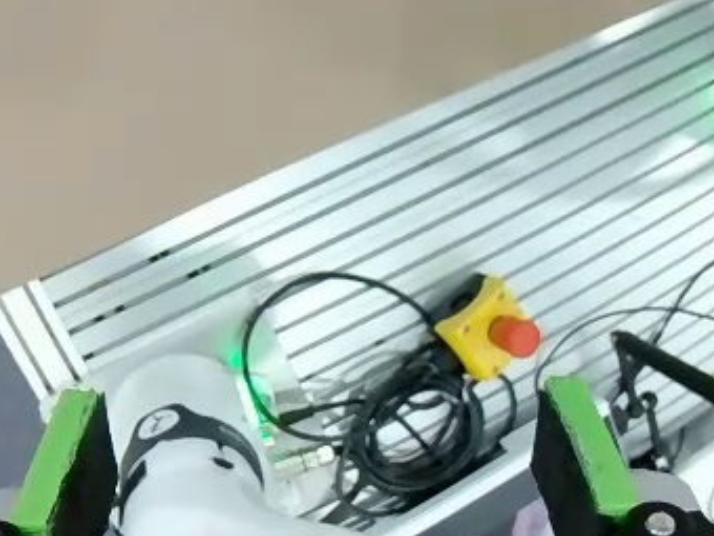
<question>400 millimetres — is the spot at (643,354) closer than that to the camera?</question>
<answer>no</answer>
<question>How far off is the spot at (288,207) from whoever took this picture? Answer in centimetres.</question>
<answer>71.9 centimetres</answer>
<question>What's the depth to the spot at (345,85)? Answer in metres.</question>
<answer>0.562 metres</answer>
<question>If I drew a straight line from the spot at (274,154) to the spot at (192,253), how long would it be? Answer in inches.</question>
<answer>7.4 inches</answer>
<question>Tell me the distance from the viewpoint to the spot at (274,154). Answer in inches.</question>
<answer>22.1 inches</answer>
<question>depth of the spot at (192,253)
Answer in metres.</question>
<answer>0.708 metres</answer>
